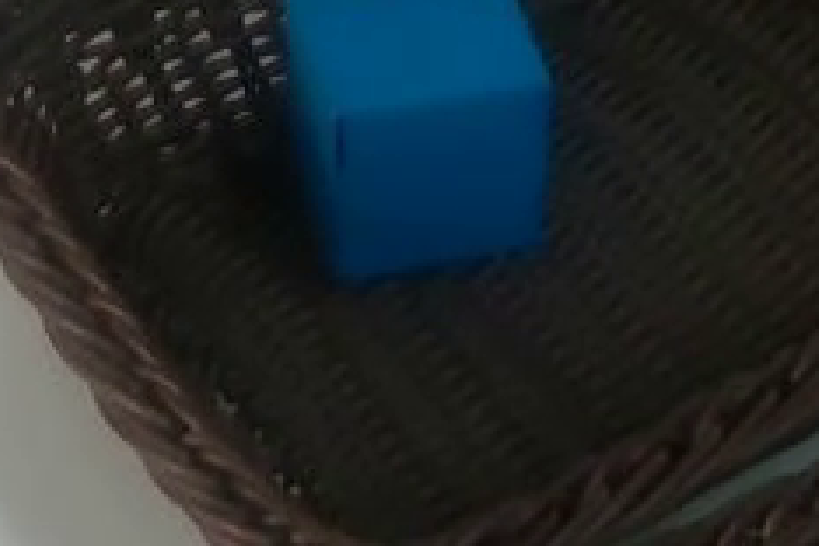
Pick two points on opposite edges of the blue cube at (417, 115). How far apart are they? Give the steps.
True size ≈ 5.7 cm
Endpoints: (294, 131), (548, 100)
Size in the image = sqrt((548 - 294)^2 + (131 - 100)^2) = 256 px
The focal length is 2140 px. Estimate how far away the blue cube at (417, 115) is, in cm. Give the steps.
Distance from the camera = focal length * true size / size in the image = 2140 * 5.7 / 256 = 47.6 cm
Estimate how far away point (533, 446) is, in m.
0.482
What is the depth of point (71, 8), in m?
0.481
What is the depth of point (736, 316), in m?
0.508
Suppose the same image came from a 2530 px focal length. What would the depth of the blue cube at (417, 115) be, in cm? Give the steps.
Distance from the camera = focal length * true size / size in the image = 2530 * 5.7 / 256 = 56.3 cm
